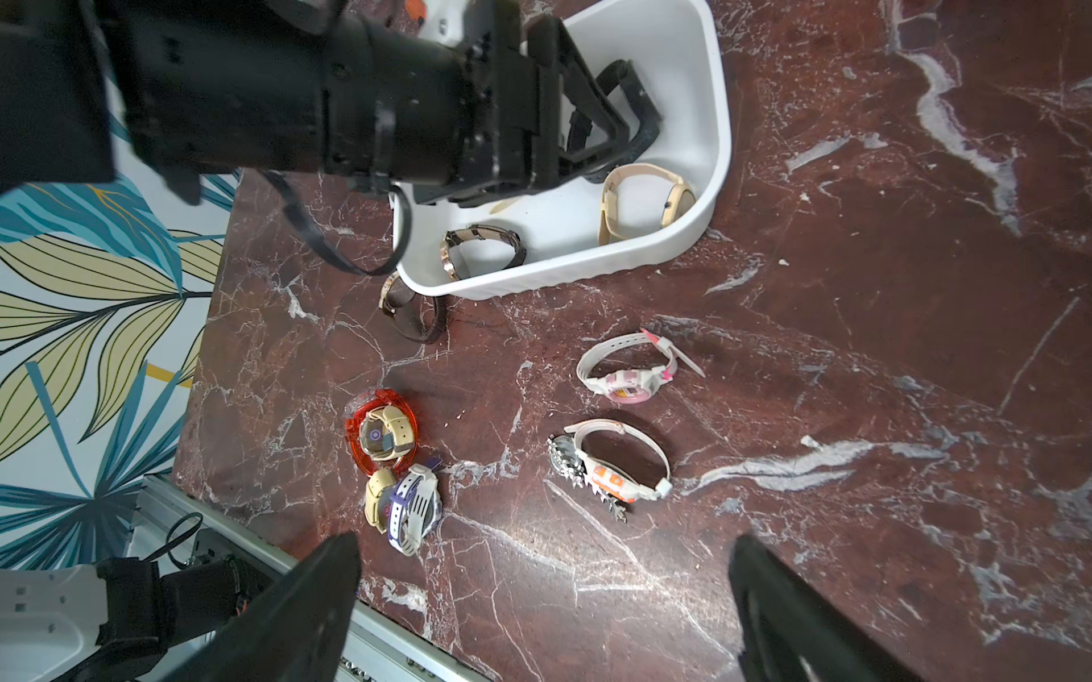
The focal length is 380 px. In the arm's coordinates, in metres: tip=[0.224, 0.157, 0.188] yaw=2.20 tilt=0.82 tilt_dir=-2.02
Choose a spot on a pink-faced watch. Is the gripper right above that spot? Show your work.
Pink-faced watch: at (627, 387)
Spot straight below the gripper: (656, 486)
Error right in the image ≈ -0.015 m
Error up in the image ≈ 0.057 m
Image right, in the arm's axes = (cos(yaw), sin(yaw)) = (cos(2.20), sin(2.20)) = (-0.589, 0.808)
Image up, in the arm's axes = (-sin(yaw), cos(yaw)) = (-0.808, -0.589)
Move = error right · image right + error up · image up = -0.015 · (-0.589, 0.808) + 0.057 · (-0.808, -0.589) = (-0.037, -0.046) m
Goal = tip + move = (0.224, 0.157) + (-0.037, -0.046) = (0.187, 0.111) m
Distance to move = √((-0.037)² + (-0.046)²) = 0.059 m
Lined up (within 0.02 m)? 0.059 ≥ 0.02, so no
